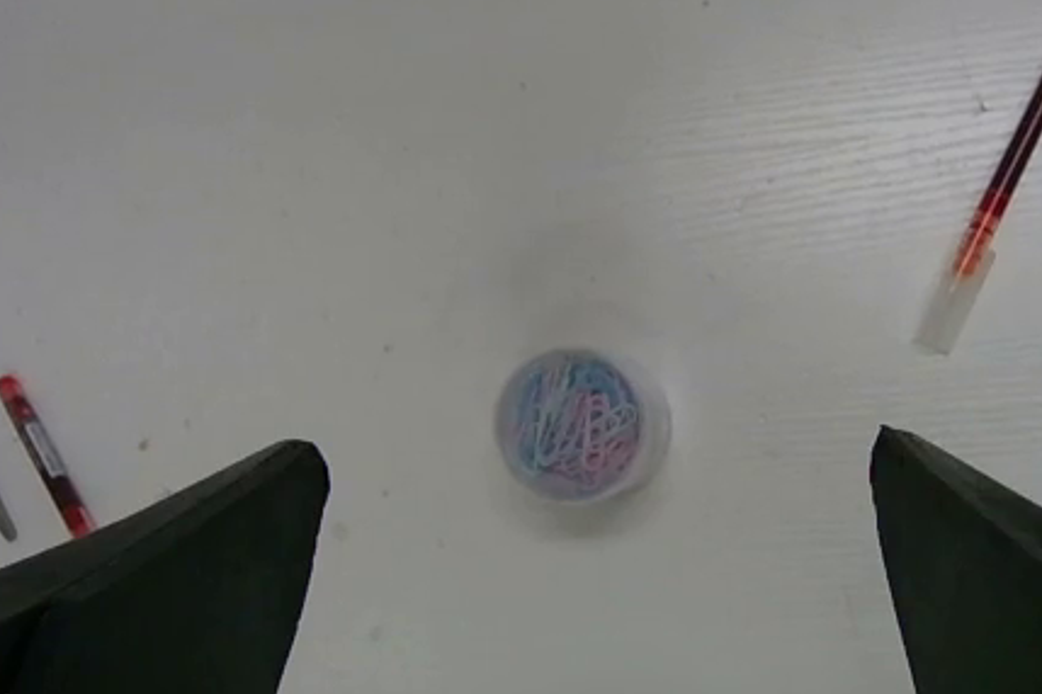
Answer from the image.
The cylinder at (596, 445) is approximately 0.060 meters in width.
